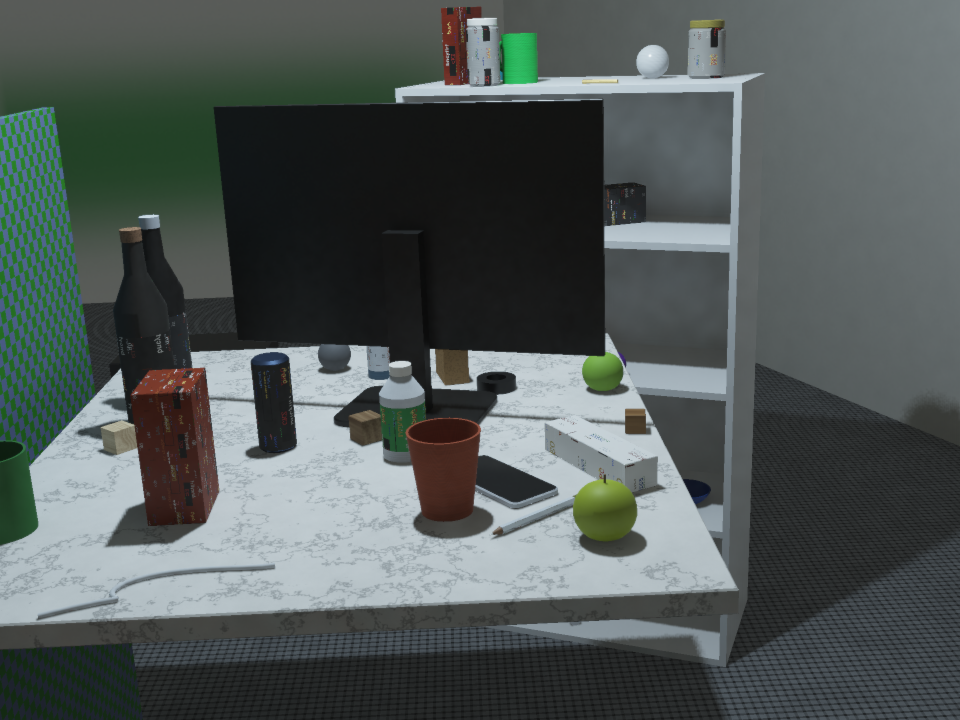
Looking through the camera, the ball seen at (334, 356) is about 190 cm away.
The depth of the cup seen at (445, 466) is 131 cm.
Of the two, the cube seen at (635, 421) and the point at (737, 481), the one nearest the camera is the cube seen at (635, 421).
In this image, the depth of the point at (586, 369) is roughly 176 cm.
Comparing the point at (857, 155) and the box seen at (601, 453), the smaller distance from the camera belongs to the box seen at (601, 453).
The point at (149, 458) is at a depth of 133 cm.
